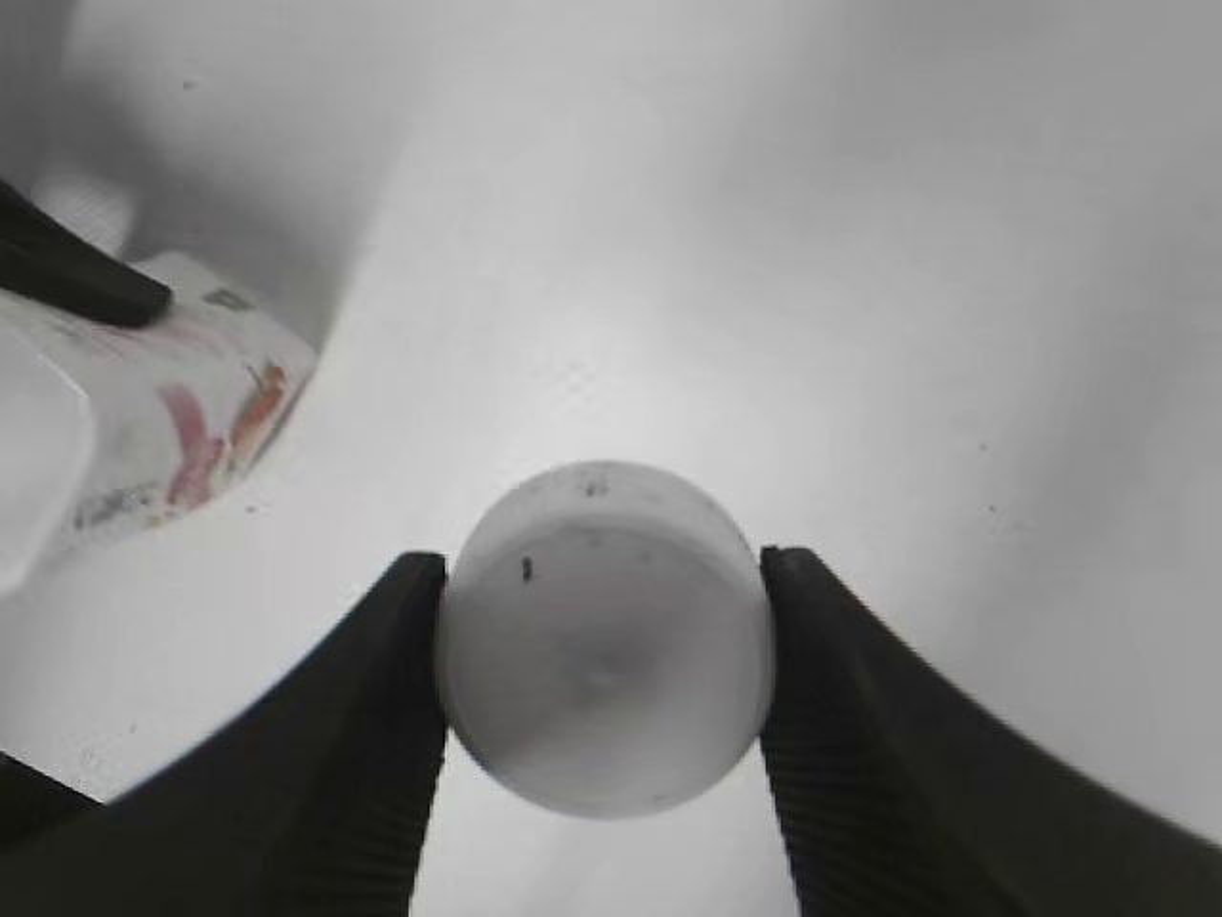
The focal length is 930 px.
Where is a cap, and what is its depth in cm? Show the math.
Location: (606, 661)
Edge pixels: (604, 463), (604, 818)
Size in the image = 818 − 463 = 355 px
Real size ≈ 3.9 cm
Distance from the camera = focal length × real size ÷ size in the image = 930 × 3.9 ÷ 355 = 10.2 cm
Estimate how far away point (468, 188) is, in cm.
24.4
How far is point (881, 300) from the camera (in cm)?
23.9
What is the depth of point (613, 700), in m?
0.100
